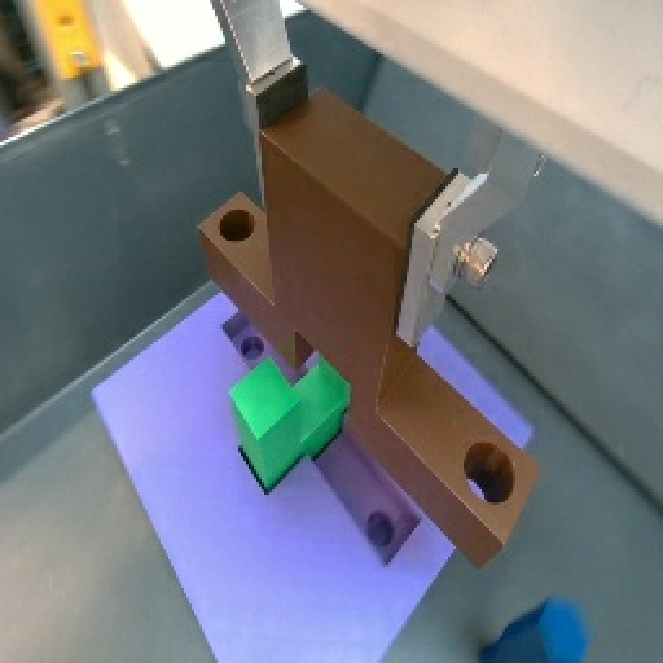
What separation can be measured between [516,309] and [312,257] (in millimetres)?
297

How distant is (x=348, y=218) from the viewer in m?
0.12

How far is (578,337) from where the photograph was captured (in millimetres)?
348

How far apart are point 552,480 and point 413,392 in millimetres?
236

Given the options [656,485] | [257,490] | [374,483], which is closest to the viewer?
[257,490]

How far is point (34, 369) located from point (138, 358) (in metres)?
0.10

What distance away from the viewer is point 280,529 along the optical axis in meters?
0.26

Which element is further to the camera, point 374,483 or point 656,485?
point 656,485

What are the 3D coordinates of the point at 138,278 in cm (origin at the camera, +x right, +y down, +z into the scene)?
(-16.9, -3.6, 36.6)

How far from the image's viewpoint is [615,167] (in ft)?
0.20

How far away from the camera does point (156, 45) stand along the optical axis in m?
0.35

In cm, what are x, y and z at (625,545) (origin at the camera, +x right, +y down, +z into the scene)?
(23.4, 12.5, 31.1)

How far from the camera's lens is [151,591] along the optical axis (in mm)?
283

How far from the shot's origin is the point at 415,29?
7.6cm

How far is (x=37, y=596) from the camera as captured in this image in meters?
0.28

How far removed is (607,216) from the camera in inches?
13.27

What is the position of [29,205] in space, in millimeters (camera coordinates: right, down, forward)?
(-214, -68, 290)

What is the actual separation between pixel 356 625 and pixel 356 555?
0.096ft

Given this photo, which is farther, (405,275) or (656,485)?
(656,485)

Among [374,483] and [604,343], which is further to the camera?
[604,343]

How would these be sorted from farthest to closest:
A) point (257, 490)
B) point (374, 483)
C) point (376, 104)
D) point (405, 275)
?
1. point (376, 104)
2. point (374, 483)
3. point (257, 490)
4. point (405, 275)

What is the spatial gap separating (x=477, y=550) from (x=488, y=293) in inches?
10.62

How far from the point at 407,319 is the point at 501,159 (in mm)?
45
